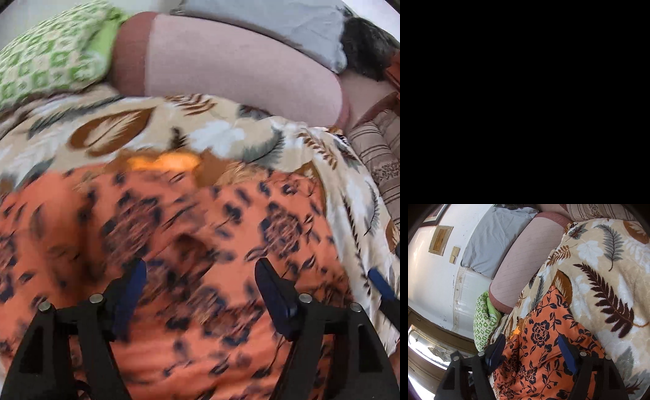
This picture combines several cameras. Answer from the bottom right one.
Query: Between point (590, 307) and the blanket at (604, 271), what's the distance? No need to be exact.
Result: 9 cm
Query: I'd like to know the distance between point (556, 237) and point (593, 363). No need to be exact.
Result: 57 cm
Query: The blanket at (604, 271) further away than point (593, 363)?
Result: Yes
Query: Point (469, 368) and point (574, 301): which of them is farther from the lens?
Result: Point (574, 301)
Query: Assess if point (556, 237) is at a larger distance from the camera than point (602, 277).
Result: Yes
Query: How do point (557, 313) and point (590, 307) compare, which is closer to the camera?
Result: Point (590, 307)
